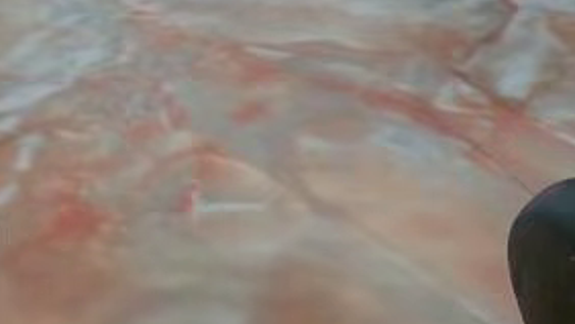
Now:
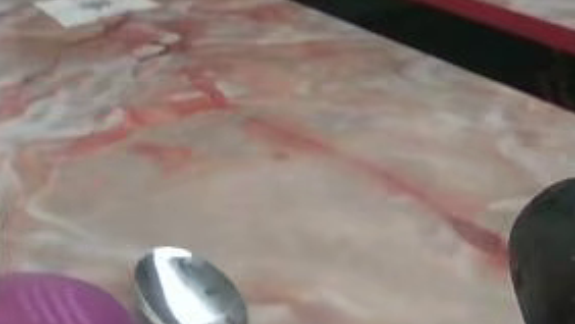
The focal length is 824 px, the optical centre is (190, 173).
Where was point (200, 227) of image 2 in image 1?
out of view
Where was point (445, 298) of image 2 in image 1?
out of view
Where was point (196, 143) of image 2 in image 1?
out of view
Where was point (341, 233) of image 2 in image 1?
out of view
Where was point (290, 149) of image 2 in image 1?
out of view
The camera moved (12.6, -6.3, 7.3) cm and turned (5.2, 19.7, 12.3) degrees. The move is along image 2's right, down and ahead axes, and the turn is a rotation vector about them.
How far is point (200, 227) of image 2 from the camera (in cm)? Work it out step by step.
Match in image 1: out of view, so can't triangulate
Estimated depth ~ 40.9 cm
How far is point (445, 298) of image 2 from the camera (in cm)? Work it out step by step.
Match in image 1: out of view, so can't triangulate
Estimated depth ~ 34.3 cm
